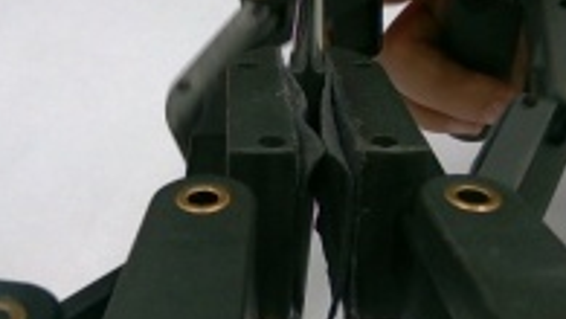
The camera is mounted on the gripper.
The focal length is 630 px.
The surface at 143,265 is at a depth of 65 mm.
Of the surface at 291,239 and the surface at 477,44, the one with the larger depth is the surface at 477,44.
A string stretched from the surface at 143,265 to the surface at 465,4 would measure 155 mm.
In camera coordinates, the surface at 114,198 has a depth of 329 mm.
